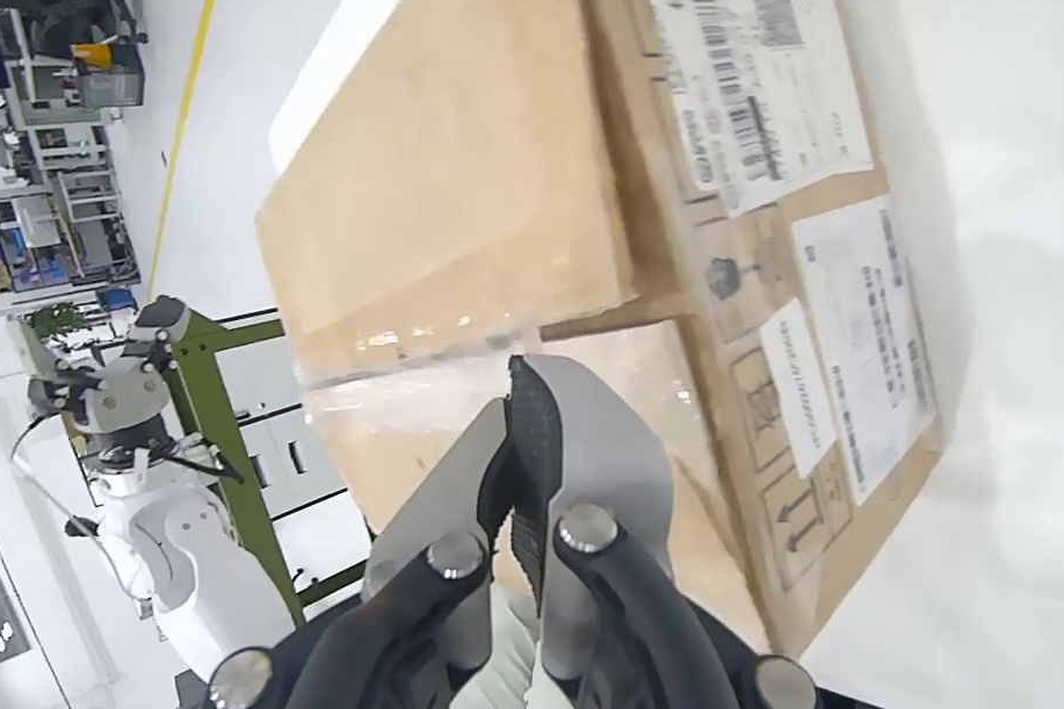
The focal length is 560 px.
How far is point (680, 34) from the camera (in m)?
0.143
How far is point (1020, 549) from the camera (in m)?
0.235
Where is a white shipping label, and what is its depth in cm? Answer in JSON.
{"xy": [790, 355], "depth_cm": 16.8}
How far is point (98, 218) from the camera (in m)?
5.145
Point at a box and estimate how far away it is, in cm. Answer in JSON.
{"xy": [605, 116], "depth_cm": 13.5}
